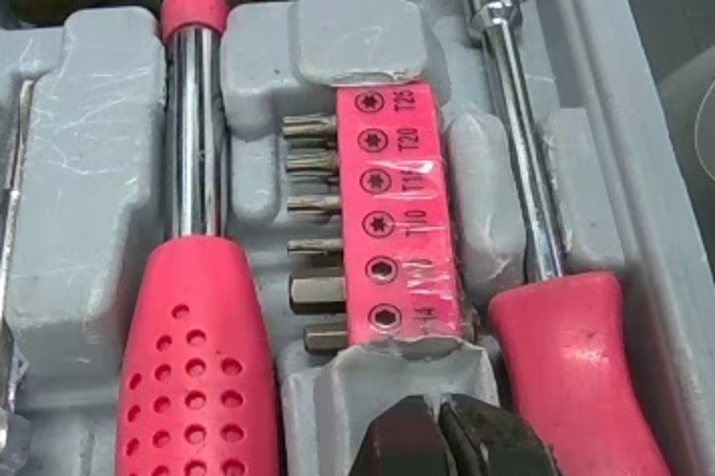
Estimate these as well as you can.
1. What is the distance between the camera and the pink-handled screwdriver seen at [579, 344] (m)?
approximately 0.104 m
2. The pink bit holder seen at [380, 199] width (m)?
approximately 0.016 m
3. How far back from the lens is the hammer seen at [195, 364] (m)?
approximately 0.105 m
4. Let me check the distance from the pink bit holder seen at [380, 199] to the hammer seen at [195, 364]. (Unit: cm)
approximately 3.6 cm
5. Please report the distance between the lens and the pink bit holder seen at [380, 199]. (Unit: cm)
approximately 11.6 cm
